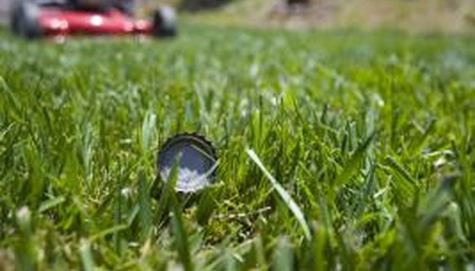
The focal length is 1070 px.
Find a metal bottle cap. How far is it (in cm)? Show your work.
Location: (188, 162)
Opposite edges: (164, 144), (213, 180)
Apparent size = √((213 - 164)² + (180 - 144)²) = 61 px
Physical size ≈ 3.1 cm
Distance = focal length × physical size / apparent size = 1070 × 3.1 / 61 = 54.4 cm
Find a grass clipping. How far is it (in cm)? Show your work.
Location: (282, 195)
Opposite edges: (249, 149), (310, 238)
Apparent size = √((310 - 249)² + (238 - 149)²) = 108 px
Physical size ≈ 5.1 cm
Distance = focal length × physical size / apparent size = 1070 × 5.1 / 108 = 50.5 cm
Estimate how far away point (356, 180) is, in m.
0.571
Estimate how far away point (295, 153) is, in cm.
60.4
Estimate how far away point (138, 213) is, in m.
0.506
